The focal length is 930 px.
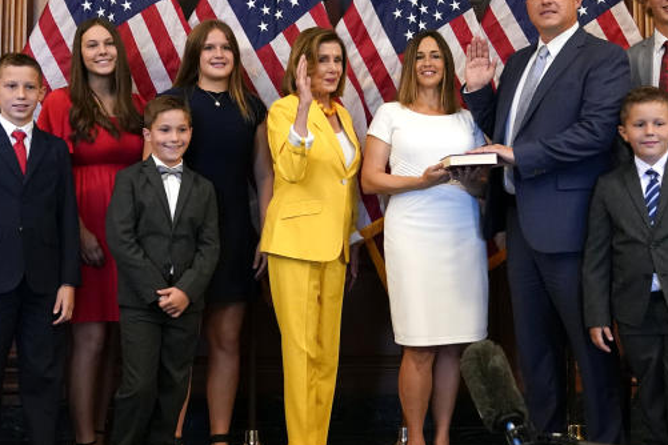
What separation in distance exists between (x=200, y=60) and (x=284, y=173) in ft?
2.26

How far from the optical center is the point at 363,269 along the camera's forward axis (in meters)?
4.98

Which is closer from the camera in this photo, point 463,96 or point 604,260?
point 604,260

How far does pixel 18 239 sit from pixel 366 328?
86.0 inches

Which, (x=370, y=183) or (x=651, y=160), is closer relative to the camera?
(x=651, y=160)

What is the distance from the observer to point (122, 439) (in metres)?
3.35

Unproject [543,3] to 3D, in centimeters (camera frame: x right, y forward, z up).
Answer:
(81, 358, 85)

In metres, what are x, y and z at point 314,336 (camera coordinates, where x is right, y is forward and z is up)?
(-0.08, 3.71, -0.45)

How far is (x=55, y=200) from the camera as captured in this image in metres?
3.38

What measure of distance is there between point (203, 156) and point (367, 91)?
120 cm

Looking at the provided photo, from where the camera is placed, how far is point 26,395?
3352 mm

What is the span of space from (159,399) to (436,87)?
1669 millimetres

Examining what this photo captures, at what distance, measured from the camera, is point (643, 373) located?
3.21 meters

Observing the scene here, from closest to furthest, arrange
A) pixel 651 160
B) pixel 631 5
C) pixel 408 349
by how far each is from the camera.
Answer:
pixel 651 160 → pixel 408 349 → pixel 631 5

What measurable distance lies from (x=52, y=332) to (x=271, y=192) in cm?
107

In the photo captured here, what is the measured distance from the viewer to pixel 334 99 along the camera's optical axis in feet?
12.8

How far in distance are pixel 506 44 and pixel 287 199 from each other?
1.67 m

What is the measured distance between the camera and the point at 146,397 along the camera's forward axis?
11.0ft

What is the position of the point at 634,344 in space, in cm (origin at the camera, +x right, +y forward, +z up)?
(102, 320, -41)

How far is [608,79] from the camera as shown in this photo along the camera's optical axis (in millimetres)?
3450

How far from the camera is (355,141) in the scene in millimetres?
3872

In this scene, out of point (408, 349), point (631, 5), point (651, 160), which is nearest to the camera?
point (651, 160)
